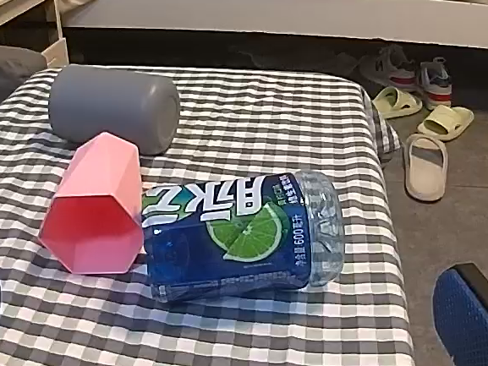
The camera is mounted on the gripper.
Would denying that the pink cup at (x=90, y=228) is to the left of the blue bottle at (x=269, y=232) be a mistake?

yes

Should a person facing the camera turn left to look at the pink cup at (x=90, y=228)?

no

